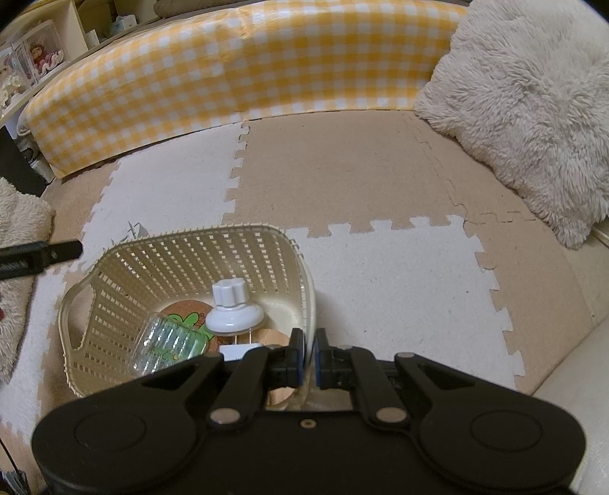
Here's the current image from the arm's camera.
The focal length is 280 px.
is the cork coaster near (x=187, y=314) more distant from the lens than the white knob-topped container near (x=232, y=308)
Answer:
Yes.
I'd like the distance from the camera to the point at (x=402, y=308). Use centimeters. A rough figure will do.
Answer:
The point at (x=402, y=308) lies at roughly 25 centimeters from the camera.
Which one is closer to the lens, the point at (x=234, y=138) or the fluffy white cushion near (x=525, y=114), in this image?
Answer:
Of the two, the point at (x=234, y=138) and the fluffy white cushion near (x=525, y=114), the one nearest the camera is the fluffy white cushion near (x=525, y=114).
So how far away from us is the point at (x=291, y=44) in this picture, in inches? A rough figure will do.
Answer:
The z-distance from the camera to the point at (x=291, y=44) is 13 inches.
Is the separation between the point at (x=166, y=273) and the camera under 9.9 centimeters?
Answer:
No.
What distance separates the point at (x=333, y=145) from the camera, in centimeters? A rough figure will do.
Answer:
In camera coordinates, the point at (x=333, y=145) has a depth of 39 centimeters.
